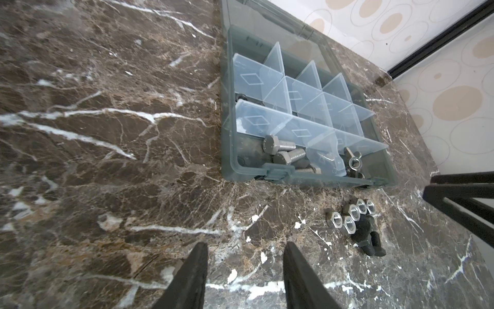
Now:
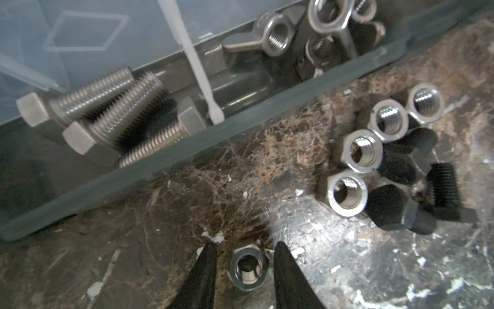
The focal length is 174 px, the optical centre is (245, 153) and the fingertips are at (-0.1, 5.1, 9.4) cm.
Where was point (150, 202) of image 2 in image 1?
[282, 192]
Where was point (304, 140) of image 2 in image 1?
[334, 200]
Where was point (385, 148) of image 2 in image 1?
[360, 215]
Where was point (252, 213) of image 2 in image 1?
[316, 218]
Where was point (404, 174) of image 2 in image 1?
[365, 226]
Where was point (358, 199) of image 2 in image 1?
[353, 228]
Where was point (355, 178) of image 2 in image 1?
[352, 220]
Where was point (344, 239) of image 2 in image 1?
[344, 247]
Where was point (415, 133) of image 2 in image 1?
[368, 215]
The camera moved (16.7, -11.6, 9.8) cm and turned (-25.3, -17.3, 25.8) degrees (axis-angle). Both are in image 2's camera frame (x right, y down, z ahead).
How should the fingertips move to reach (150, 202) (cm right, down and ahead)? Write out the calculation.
Match in image 1: (282, 192)
Lens distortion: small
With the camera's turn undone = (282, 192) rotated by (25.3, 17.3, -25.8) degrees = (341, 79)
Disparity in x = 341 − 150 = 191 px
Pixels from centre = 341 − 245 = 96 px
Depth = (focal length × move right − pixels from centre × move ahead) / disparity = (174 × 16.7 − 96 × 9.8) / 191 = (2905.8 − 940.8) / 191 = 1965 / 191 = 10.3 cm
Right of the camera ≈ -5.6 cm
Down from the camera ≈ 2.7 cm
Offset = (right, down, depth) − fingertips = (-5.6, 2.7, 10.3) − (-0.1, 5.1, 9.4) = (-5.5, -2.4, 0.9) cm
Between the fingers? no
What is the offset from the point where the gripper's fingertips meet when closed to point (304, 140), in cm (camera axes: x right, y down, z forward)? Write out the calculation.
Match in image 1: (334, 200)
Lens distortion: small
With the camera's turn undone = (334, 200) rotated by (25.3, 17.3, -25.8) degrees = (416, 54)
Disparity in x = 416 − 304 = 112 px
Pixels from centre = 416 − 245 = 171 px
Depth = (focal length × move right − pixels from centre × move ahead) / disparity = (174 × 16.7 − 171 × 9.8) / 112 = (2905.8 − 1675.8) / 112 = 1230 / 112 = 11.0 cm
Right of the camera = (x − centre x) × depth / focal length = (304 − 245) × 11.0 / 174 = 3.7 cm
Down from the camera = (y − centre y) × depth / focal length = (140 − 153) × 11.0 / 174 = -0.8 cm
Offset = (right, down, depth) − fingertips = (3.7, -0.8, 11.0) − (-0.1, 5.1, 9.4) = (3.8, -5.9, 1.6) cm
Between the fingers? no
